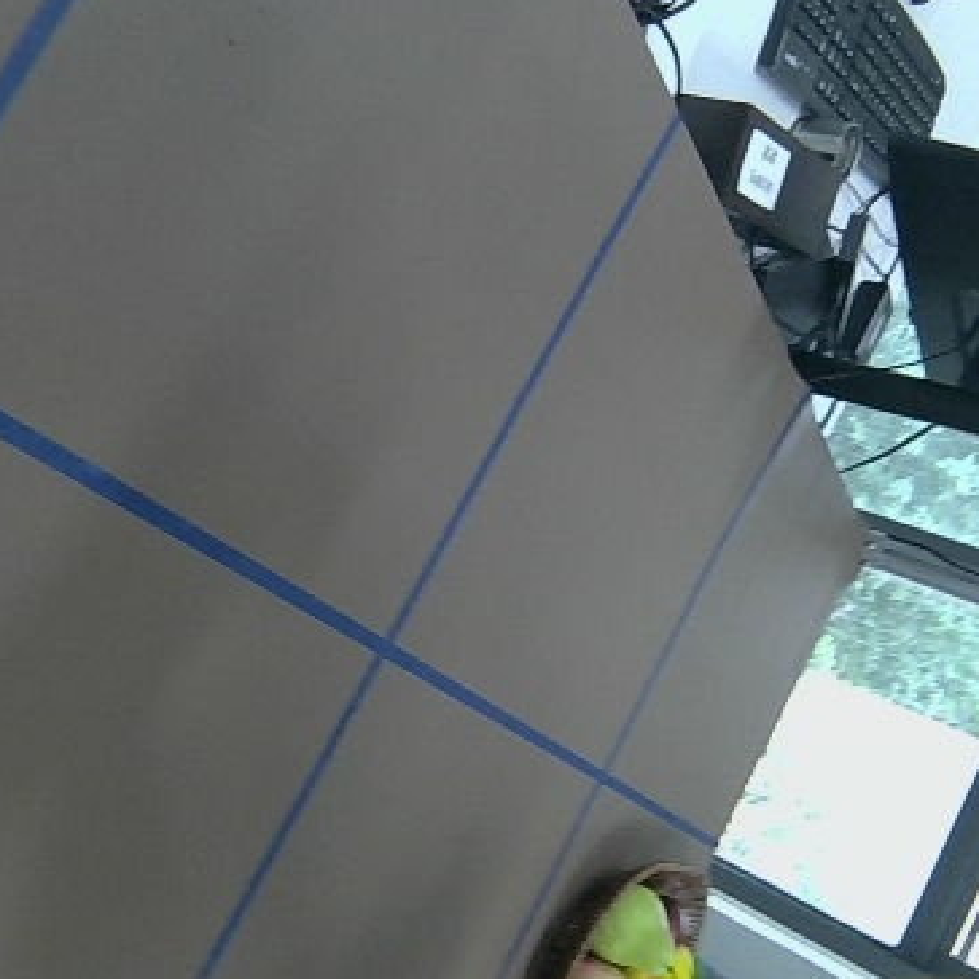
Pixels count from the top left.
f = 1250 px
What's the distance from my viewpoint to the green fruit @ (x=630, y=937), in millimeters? Somewhere near 1110 millimeters.
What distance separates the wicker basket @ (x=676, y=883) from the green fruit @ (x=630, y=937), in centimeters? approx 15 centimeters
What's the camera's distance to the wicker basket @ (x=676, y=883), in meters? Looks like 1.24 meters.
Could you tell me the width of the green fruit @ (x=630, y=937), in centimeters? 7 centimeters wide.
